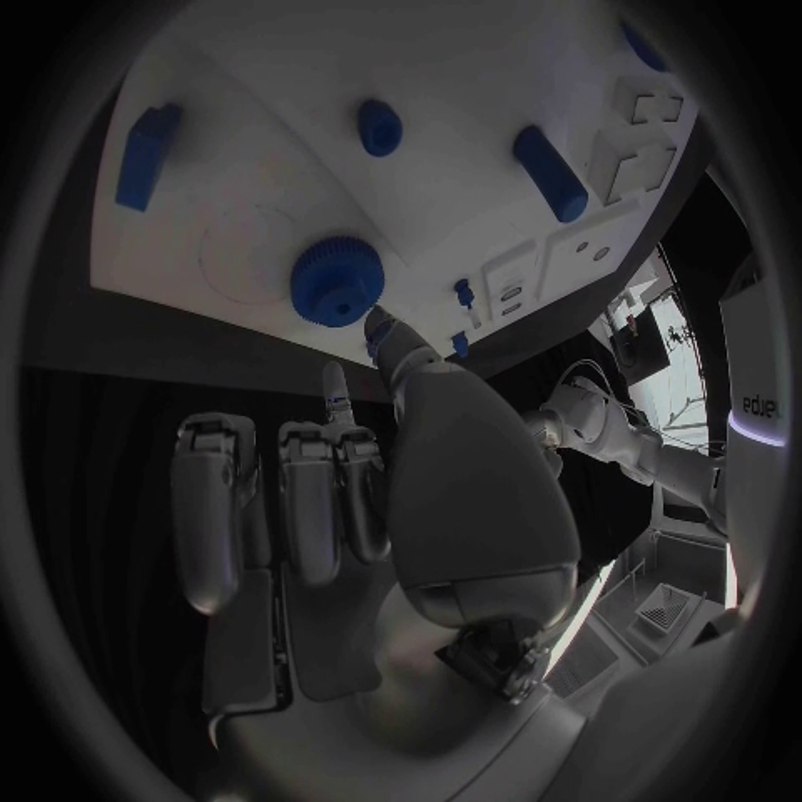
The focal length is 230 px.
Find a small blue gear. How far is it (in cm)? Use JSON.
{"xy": [338, 279], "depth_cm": 11.4}
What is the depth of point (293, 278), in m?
0.112
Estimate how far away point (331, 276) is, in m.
0.112
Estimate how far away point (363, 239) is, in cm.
11.6
